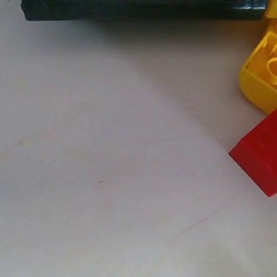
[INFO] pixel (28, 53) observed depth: 0.210 m.
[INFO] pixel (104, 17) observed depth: 0.193 m.
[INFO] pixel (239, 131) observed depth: 0.206 m.
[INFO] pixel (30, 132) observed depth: 0.193 m.
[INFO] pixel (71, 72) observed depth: 0.209 m.
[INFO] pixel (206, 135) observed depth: 0.203 m.
